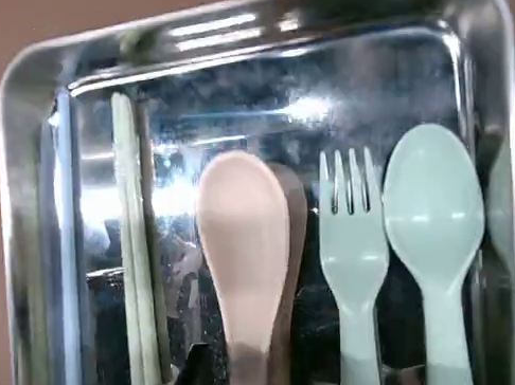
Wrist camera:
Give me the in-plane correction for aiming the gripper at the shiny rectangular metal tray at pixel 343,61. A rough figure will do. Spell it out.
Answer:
Four centimetres right; eleven centimetres up
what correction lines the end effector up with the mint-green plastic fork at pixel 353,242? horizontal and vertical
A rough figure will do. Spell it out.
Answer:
Four centimetres right; five centimetres up
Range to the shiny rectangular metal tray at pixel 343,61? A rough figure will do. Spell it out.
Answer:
Sixteen centimetres
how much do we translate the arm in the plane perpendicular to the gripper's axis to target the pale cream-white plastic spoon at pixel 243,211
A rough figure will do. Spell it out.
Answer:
Zero centimetres left; six centimetres up
